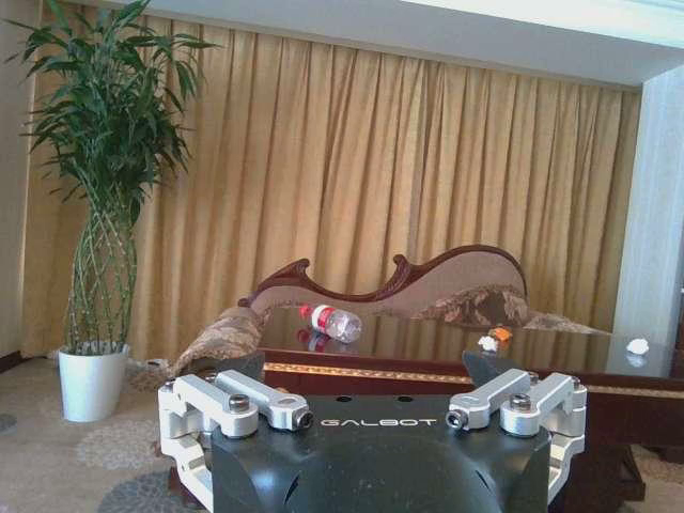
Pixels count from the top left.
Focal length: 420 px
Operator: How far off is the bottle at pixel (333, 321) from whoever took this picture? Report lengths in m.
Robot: 0.924 m
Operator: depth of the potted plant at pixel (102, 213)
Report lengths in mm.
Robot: 2095 mm
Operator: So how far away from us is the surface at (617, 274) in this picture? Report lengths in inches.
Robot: 126.4 in
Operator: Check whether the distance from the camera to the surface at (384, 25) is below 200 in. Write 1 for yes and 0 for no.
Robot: 1
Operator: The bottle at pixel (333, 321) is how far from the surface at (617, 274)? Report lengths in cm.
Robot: 311.7 cm
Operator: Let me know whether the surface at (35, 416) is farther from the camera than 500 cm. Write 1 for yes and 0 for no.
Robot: 0
